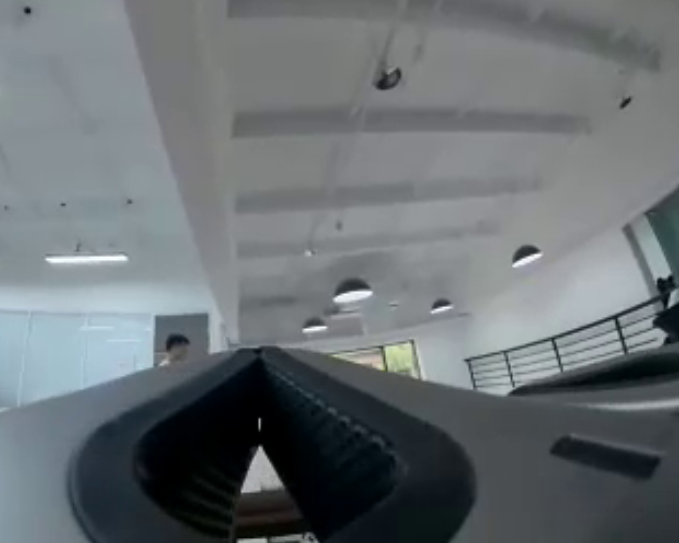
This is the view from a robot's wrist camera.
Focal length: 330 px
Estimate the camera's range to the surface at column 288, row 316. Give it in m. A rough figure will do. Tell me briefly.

8.4 m, roughly.

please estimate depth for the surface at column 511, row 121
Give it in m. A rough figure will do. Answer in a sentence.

It's 4.3 m away.

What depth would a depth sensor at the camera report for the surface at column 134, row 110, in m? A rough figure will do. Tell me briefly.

Around 2.6 m.

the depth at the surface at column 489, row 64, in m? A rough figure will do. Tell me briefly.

3.2 m, roughly.

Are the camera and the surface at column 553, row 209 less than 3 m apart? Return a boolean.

False

